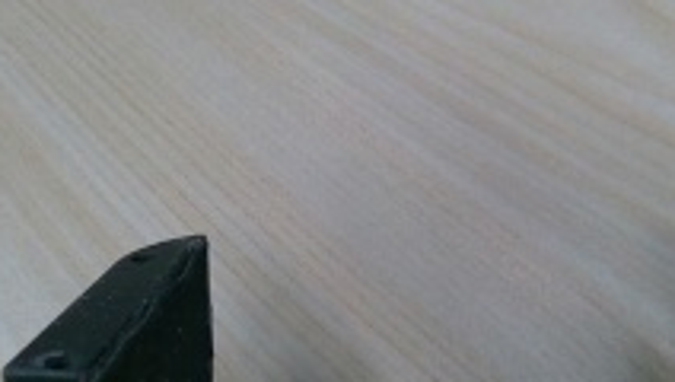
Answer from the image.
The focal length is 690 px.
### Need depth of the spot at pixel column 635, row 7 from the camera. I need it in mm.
148 mm

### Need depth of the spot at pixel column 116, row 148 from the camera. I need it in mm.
145 mm

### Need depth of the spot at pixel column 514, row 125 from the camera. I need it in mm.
136 mm

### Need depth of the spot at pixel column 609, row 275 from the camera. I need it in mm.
117 mm

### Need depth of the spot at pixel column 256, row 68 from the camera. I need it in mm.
152 mm

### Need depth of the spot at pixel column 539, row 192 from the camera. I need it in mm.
127 mm

